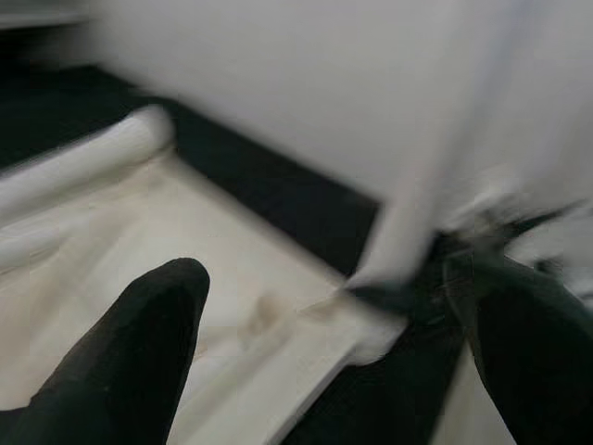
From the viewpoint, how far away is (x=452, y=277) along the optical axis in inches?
3.85

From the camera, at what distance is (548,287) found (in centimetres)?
7.3

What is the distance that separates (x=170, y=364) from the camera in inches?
3.04

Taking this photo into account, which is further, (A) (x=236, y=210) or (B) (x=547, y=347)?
(A) (x=236, y=210)

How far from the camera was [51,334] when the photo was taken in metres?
0.295

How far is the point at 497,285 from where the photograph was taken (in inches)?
3.16

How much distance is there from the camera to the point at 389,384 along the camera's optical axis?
0.319 m

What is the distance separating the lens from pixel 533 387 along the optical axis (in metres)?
0.070

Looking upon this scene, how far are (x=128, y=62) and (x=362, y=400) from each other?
80.4cm

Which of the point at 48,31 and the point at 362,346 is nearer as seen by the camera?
the point at 362,346

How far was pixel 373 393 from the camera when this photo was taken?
0.309 metres

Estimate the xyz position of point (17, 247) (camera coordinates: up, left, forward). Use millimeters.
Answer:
(-25, 264, 354)

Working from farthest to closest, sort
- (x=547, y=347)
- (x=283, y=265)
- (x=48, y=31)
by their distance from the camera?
(x=48, y=31)
(x=283, y=265)
(x=547, y=347)

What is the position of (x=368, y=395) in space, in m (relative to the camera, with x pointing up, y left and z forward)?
(-0.140, -0.056, 0.307)

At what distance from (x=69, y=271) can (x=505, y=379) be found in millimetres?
371

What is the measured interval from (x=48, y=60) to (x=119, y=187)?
2.062 feet

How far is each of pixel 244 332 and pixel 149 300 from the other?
244 millimetres

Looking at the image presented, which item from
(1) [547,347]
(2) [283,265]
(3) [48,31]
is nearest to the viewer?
(1) [547,347]

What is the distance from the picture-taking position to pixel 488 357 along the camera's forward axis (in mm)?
82

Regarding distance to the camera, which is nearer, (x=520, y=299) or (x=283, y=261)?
(x=520, y=299)

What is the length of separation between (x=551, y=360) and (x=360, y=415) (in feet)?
0.851

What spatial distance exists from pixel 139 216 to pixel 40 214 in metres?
0.094

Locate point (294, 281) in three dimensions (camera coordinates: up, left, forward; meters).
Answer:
(-0.056, 0.005, 0.357)
